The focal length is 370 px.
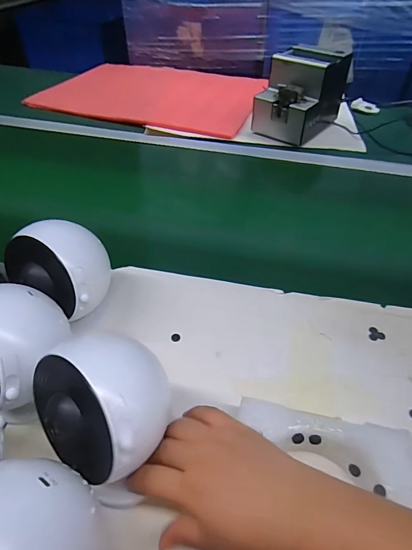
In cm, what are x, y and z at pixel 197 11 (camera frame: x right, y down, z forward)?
(-2.4, -72.8, 100.8)

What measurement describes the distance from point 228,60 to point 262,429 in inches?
42.81

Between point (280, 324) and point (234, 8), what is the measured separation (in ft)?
3.134

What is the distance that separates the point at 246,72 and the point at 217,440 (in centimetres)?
110.5

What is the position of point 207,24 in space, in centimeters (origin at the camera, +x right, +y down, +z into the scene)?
(0.5, -70.3, 102.5)

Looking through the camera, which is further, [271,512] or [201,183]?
[201,183]

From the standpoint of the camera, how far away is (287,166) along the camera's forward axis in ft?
3.790

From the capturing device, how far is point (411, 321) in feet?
1.433

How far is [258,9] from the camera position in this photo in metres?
0.982

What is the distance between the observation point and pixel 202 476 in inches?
9.86

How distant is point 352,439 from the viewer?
30.9 cm

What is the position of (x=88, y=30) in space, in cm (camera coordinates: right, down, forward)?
(-68.5, -143.2, 213.6)

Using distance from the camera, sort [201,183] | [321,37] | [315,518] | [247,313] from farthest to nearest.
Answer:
[201,183] → [321,37] → [247,313] → [315,518]

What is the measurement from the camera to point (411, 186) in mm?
933

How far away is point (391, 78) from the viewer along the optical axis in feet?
3.331

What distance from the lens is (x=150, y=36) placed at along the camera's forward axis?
1.075 m

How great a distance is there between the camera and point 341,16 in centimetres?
96.9

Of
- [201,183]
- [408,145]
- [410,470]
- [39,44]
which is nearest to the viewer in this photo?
[410,470]

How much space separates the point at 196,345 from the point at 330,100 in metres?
0.674

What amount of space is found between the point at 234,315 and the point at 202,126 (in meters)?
0.542

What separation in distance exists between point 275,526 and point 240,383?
0.507ft

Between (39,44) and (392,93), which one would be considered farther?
(39,44)

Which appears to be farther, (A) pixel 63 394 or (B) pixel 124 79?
(B) pixel 124 79
